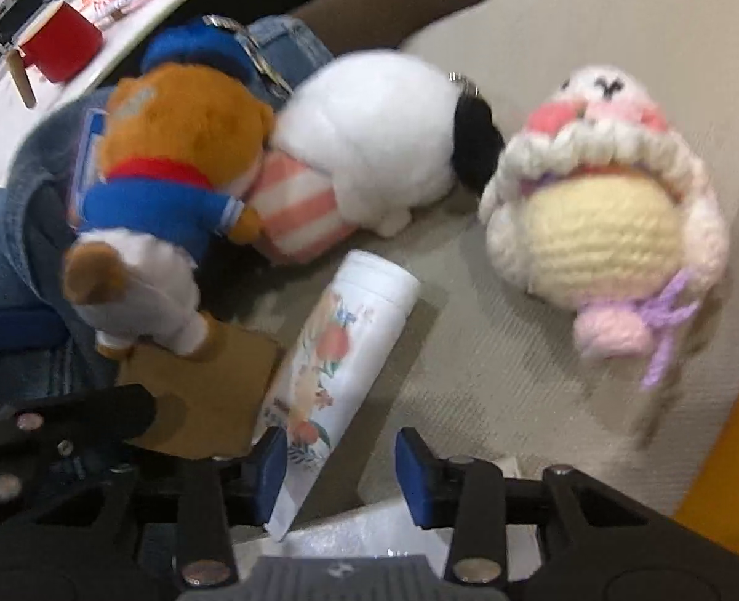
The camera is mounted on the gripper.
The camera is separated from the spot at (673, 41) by 20.6cm.
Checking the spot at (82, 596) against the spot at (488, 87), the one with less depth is the spot at (82, 596).
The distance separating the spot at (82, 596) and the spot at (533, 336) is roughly 16.5cm.
